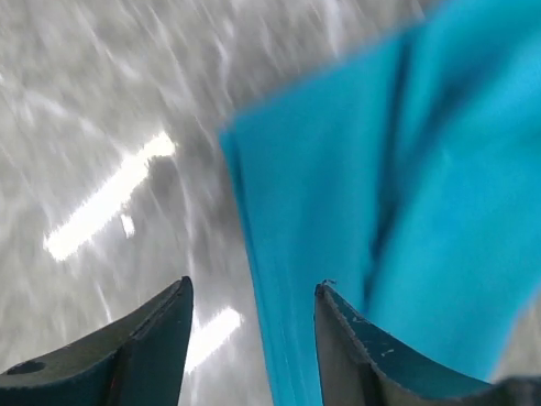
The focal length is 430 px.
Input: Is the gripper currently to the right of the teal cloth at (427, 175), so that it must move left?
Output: No
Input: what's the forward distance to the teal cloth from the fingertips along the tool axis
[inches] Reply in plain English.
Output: That'd be 2.9 inches.
